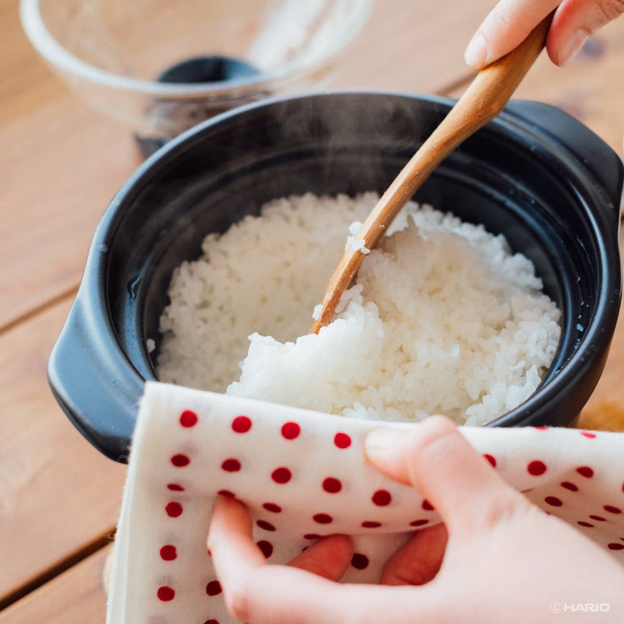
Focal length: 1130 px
**the camera and the cooked white rice less than 0.3 m apart?**
No

**Say which is nearer to the lens: the wooden rice paddle or the pot handle at pixel column 95, row 383.**
The pot handle

**Measure the straight-line distance from point column 521, row 303 to the cooked white rice at pixel column 379, row 327.**
0.06 m

**Point column 545, row 536 closer than 0.18 m to the lens?**
No

